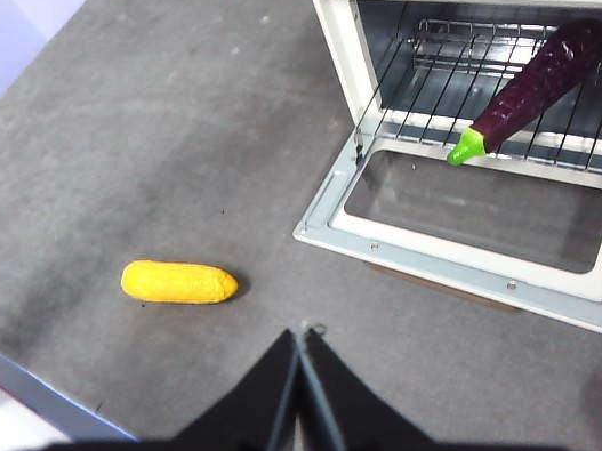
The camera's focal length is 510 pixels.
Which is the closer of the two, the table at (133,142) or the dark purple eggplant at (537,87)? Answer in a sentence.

Of the table at (133,142) and the dark purple eggplant at (537,87), the shallower in depth is the dark purple eggplant.

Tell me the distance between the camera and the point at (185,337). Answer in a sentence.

Judging by eye, the point at (185,337) is 53.1cm from the camera.

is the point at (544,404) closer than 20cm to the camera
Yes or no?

No

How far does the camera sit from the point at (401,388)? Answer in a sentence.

The picture puts the point at (401,388) at a depth of 44.0cm.

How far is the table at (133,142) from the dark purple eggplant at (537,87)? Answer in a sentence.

The straight-line distance between the table at (133,142) and the dark purple eggplant at (537,87) is 52.1cm.

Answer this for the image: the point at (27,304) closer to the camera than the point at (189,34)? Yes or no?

Yes

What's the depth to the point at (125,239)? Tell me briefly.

The depth of the point at (125,239) is 63.1cm.

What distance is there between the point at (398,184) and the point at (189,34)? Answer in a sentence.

The estimated distance from the point at (189,34) to the point at (398,184) is 46.0cm.

